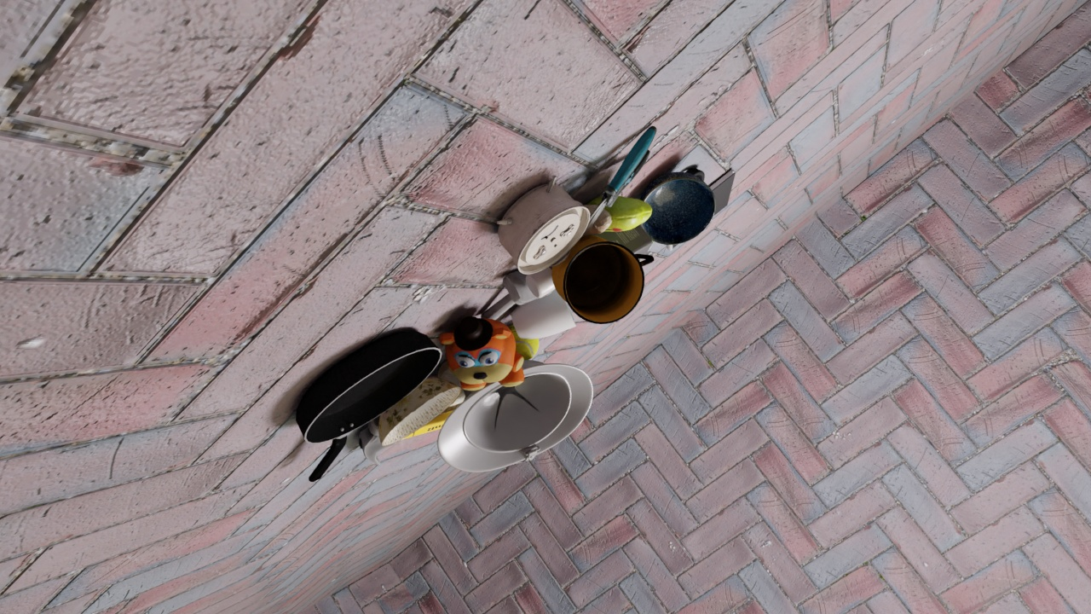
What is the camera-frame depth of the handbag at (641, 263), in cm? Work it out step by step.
Edges: (632, 251), (623, 317)
True size parallel to the image plane: about 11.9 cm
Size in the image = sqrt((632 - 623)^2 + (317 - 251)^2) = 67 px
Focal length: about 780 px
Depth = focal length * true size / size in the image = 780 * 11.9 / 67 = 138.5 cm
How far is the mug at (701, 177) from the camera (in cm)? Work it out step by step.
Edges: (689, 166), (713, 215)
True size parallel to the image plane: about 8.7 cm
Size in the image = sqrt((713 - 689)^2 + (215 - 166)^2) = 55 px
Depth = focal length * true size / size in the image = 780 * 8.7 / 55 = 123.4 cm
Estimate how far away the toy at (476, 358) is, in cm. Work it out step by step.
Edges: (446, 359), (523, 359)
True size parallel to the image plane: about 11.1 cm
Size in the image = 523 - 446 = 77 px
Depth = focal length * true size / size in the image = 780 * 11.1 / 77 = 112.4 cm
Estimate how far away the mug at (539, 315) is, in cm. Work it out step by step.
Edges: (515, 331), (570, 308)
True size parallel to the image plane: about 9.5 cm
Size in the image = sqrt((570 - 515)^2 + (331 - 308)^2) = 60 px
Depth = focal length * true size / size in the image = 780 * 9.5 / 60 = 123.5 cm
